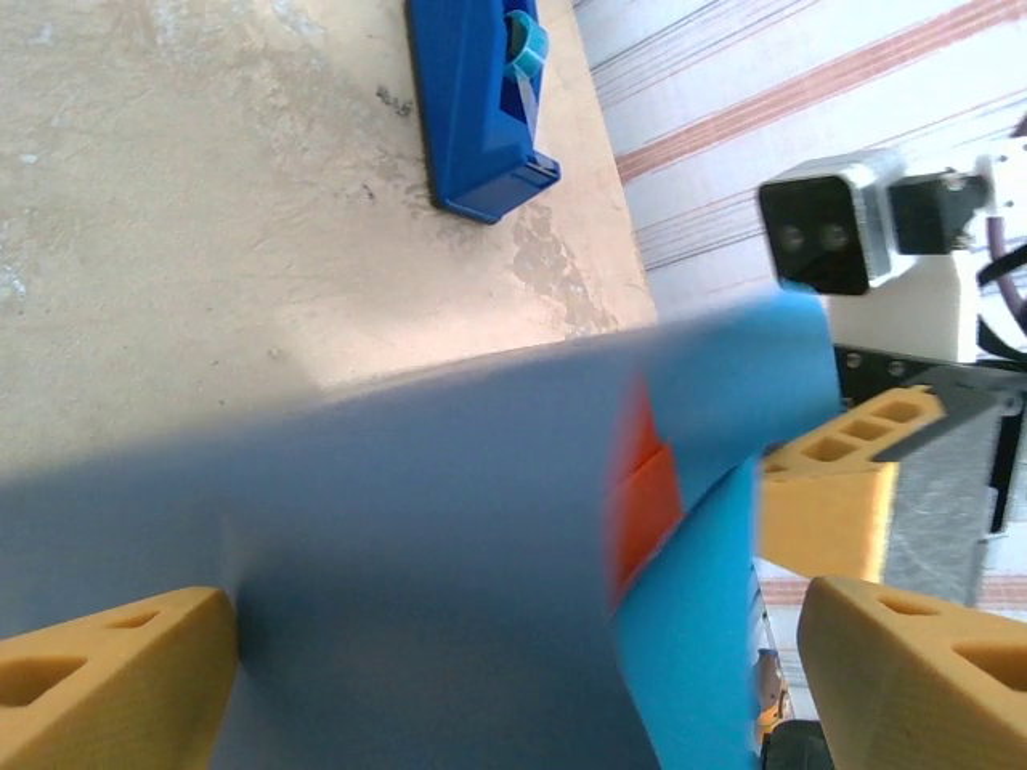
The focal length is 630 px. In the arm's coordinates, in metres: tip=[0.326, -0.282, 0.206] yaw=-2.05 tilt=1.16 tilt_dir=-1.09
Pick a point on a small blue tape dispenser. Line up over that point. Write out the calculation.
Small blue tape dispenser: at (477, 100)
Going straight down, the gripper lands at: (51, 620)
Error right in the image ≈ 0.130 m
Error up in the image ≈ 0.295 m
Image right, in the arm's axes = (cos(yaw), sin(yaw)) = (cos(-2.05), sin(-2.05)) = (-0.461, -0.887)
Image up, in the arm's axes = (-sin(yaw), cos(yaw)) = (0.887, -0.461)
Move = error right × image right + error up × image up = 0.130 × (-0.461, -0.887) + 0.295 × (0.887, -0.461) = (0.202, -0.251) m
Target = tip + move = (0.326, -0.282) + (0.202, -0.251) = (0.528, -0.533) m
Distance to move = √(0.202² + (-0.251)²) = 0.322 m
Lined up before moving (within 0.02 m)? 0.322 ≥ 0.02, so no
